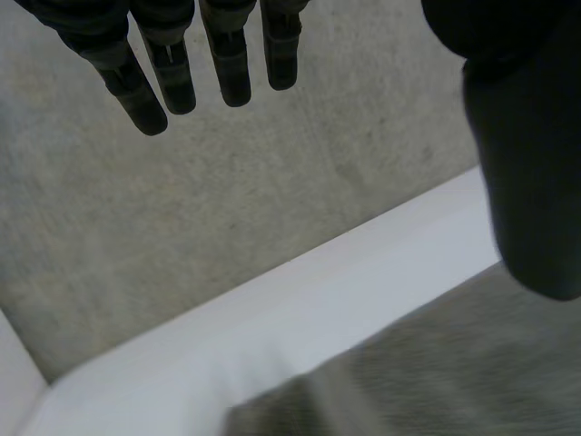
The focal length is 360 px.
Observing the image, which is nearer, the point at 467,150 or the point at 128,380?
the point at 128,380

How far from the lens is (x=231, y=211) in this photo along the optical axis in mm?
614

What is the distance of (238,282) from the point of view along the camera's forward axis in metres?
0.624

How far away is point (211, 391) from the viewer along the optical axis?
374mm

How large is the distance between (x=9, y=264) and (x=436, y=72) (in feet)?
2.700

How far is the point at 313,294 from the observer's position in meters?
0.493

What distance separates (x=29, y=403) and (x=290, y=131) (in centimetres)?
55.9

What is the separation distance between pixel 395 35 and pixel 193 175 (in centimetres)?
47.0

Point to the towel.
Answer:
[436,372]

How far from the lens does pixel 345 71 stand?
659 millimetres

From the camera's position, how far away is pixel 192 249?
1.964 feet

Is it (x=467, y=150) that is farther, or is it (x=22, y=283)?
(x=467, y=150)

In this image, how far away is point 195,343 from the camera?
481mm

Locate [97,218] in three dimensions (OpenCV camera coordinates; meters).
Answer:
(-0.301, -0.004, 0.551)

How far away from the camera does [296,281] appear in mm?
552

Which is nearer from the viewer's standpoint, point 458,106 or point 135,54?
point 135,54

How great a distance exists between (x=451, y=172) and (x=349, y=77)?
29.5 centimetres

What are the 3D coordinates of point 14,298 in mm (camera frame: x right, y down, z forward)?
(-411, 115, 524)
